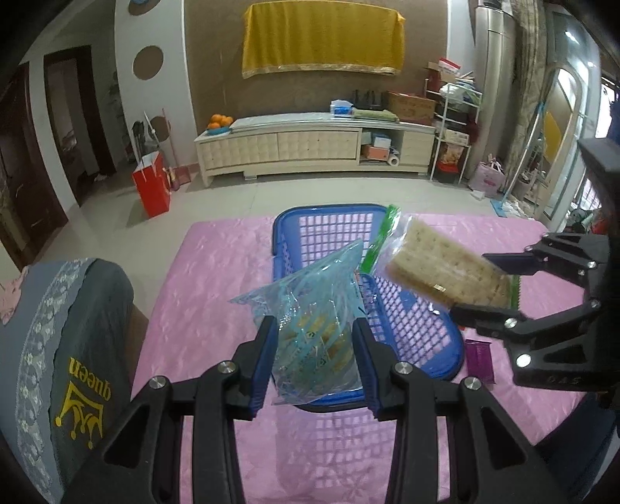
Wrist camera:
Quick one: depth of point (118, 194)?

1.60 metres.

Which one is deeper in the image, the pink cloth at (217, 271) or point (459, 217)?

Point (459, 217).

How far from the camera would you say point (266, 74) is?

1.22 metres.

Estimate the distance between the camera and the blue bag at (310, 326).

0.14 metres.

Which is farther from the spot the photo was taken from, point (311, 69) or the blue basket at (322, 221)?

Point (311, 69).

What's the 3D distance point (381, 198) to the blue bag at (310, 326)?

1.31 metres.

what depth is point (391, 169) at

1.49 metres.

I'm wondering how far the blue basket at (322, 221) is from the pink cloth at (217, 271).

0.20 metres.

